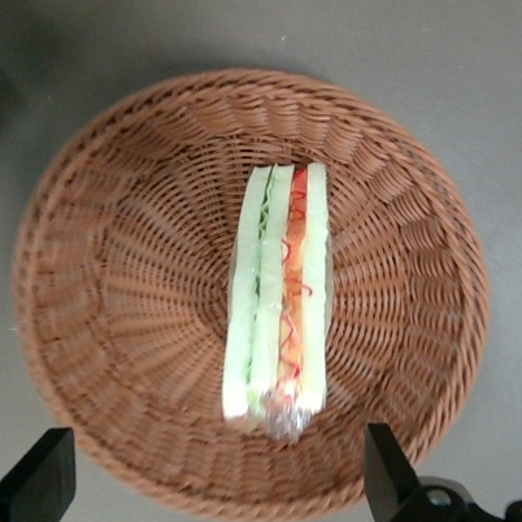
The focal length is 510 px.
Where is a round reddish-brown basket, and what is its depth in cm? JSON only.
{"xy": [126, 235], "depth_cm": 34.4}
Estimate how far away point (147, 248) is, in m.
0.344
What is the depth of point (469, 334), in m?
0.301
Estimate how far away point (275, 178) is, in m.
0.306
